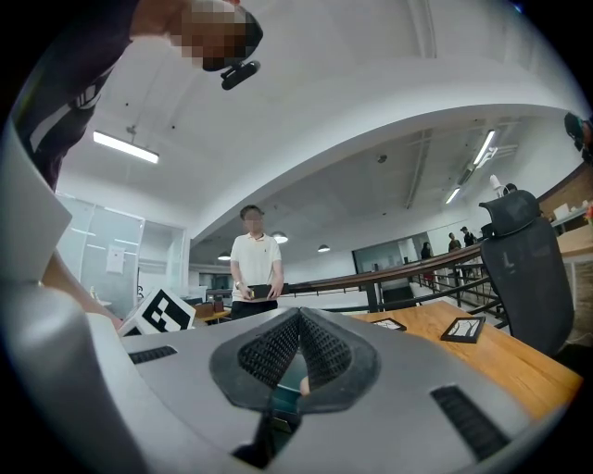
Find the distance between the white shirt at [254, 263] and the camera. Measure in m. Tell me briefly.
I'd estimate 1.23 metres.
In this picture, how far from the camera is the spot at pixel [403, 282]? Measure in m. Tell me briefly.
Close to 5.41 metres.
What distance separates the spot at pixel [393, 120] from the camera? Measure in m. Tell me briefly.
Close to 1.00 metres.
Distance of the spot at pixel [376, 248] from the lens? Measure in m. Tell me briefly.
Estimated at 5.96 metres.
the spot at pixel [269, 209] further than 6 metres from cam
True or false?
false
